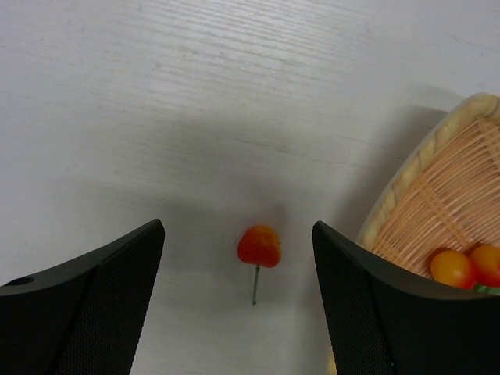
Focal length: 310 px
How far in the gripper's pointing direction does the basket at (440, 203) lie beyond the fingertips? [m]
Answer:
roughly 0.023 m
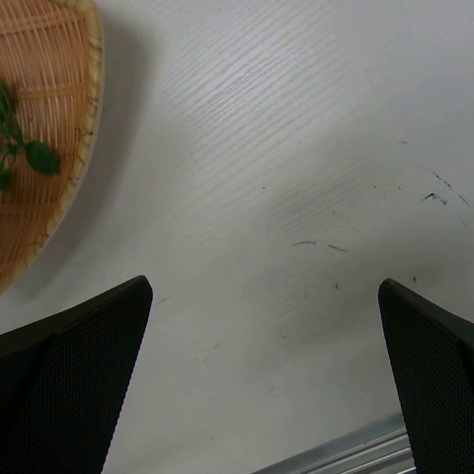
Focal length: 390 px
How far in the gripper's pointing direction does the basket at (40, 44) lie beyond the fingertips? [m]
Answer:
roughly 0.161 m
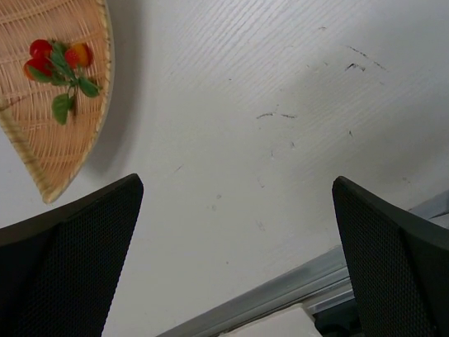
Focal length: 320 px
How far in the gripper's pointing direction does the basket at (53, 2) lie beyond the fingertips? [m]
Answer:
roughly 0.221 m
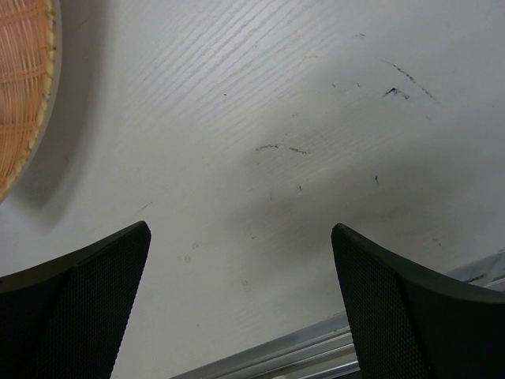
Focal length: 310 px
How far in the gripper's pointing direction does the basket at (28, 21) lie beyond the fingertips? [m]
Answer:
roughly 0.140 m
